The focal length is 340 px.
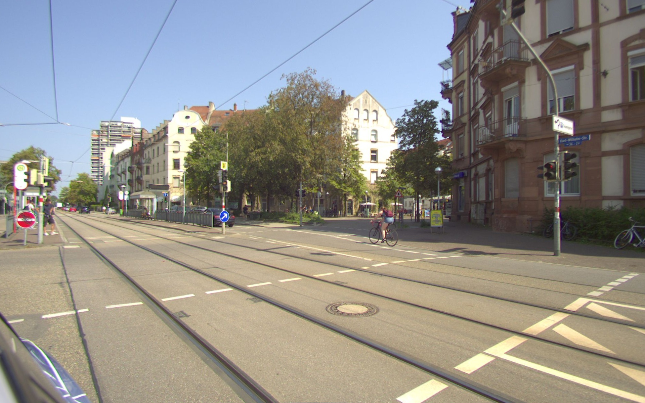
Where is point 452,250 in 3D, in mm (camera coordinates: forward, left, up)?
(12466, -5002, -1804)

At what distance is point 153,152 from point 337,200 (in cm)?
4619

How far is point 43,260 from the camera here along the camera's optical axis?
936 centimetres

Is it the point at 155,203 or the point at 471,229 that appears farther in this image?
the point at 155,203

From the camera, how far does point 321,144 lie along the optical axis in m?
30.0

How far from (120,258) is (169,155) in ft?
202

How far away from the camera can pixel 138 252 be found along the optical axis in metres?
11.3

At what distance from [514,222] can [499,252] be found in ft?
21.2

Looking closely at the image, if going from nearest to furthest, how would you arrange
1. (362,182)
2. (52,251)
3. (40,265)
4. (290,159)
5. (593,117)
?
(40,265), (52,251), (593,117), (290,159), (362,182)

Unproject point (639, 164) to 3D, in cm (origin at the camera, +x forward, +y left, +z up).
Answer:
(1358, -1303, 142)

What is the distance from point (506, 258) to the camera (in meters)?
10.6

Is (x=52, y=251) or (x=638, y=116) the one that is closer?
(x=52, y=251)

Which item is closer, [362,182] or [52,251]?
[52,251]

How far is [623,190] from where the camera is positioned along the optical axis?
1380 cm

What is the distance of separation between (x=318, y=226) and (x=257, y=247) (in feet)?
48.3

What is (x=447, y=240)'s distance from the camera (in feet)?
51.0

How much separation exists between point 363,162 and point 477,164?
31.9m

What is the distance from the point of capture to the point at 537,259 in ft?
33.1

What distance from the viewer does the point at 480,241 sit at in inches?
565

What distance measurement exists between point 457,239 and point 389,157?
43.5 meters

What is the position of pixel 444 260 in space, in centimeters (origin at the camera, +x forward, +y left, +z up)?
(970, -367, -169)

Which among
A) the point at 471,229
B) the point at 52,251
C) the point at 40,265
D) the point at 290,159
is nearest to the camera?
the point at 40,265

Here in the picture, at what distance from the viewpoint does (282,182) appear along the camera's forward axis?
35.7 m
